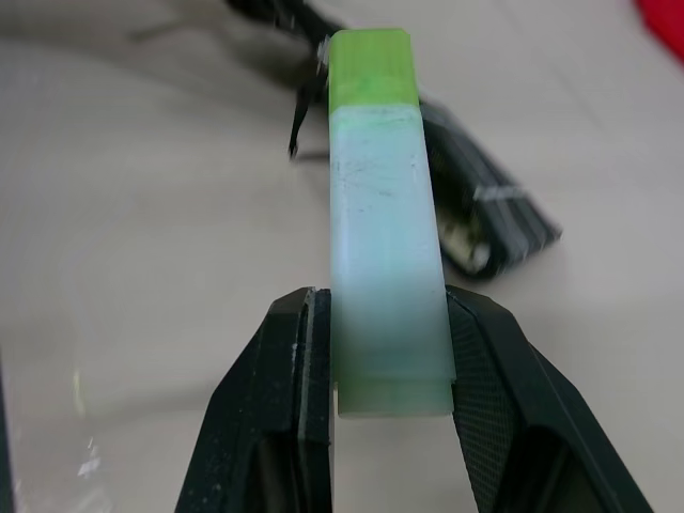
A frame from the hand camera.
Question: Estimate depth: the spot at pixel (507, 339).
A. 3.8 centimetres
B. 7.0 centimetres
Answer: B. 7.0 centimetres

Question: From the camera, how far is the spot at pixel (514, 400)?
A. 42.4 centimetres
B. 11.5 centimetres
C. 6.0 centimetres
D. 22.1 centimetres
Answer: C. 6.0 centimetres

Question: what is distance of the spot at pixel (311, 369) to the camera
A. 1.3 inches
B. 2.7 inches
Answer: B. 2.7 inches

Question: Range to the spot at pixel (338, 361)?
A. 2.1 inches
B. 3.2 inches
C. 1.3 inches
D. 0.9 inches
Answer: B. 3.2 inches

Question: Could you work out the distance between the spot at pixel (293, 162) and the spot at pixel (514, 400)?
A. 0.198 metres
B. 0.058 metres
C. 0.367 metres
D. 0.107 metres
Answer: A. 0.198 metres

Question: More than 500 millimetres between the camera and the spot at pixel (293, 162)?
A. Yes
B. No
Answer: B. No

